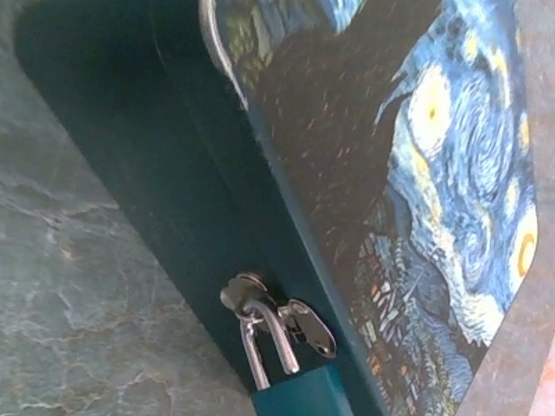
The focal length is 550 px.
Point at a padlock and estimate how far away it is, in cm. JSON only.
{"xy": [305, 415], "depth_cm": 13.9}
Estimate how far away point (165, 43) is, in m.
0.094
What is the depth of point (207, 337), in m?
0.201
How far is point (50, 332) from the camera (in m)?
0.152
